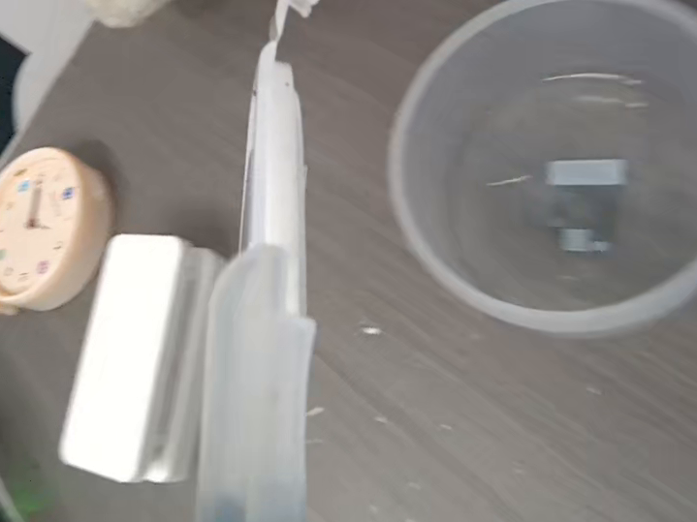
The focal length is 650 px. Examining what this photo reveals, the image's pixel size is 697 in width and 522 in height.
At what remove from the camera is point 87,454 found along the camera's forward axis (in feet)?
1.356

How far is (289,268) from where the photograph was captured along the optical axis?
97mm

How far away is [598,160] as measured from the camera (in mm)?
377

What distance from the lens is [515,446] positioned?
1.194ft

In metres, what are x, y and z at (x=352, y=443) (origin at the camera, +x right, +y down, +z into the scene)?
(-0.001, 0.096, 0.402)

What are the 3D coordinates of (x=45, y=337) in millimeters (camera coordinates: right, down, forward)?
(-253, 57, 529)

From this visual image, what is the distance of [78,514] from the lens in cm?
47.3

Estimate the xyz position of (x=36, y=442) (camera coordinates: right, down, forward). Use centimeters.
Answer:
(-24.4, 12.8, 50.5)

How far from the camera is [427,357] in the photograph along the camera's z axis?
1.292 ft

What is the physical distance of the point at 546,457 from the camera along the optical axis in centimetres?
35.7

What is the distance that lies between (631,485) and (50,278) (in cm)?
40.2

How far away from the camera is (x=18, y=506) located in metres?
0.497

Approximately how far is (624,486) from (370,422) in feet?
0.433

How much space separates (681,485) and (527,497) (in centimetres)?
6.9

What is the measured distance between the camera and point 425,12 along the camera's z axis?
447mm
